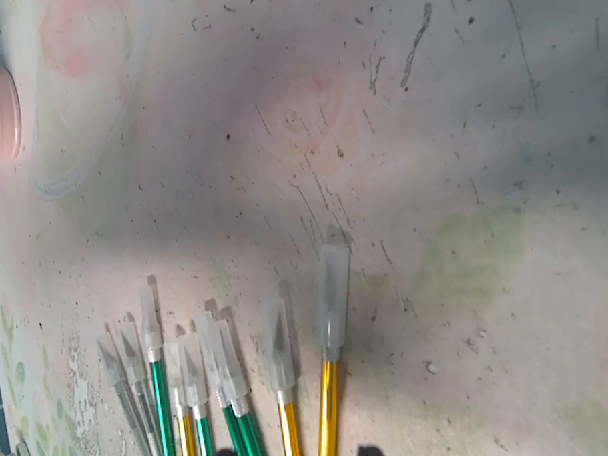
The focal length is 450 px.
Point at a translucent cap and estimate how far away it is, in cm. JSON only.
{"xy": [335, 254], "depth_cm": 19.5}
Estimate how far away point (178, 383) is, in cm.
29.3
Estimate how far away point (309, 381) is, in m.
0.224
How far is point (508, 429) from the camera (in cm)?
16.0
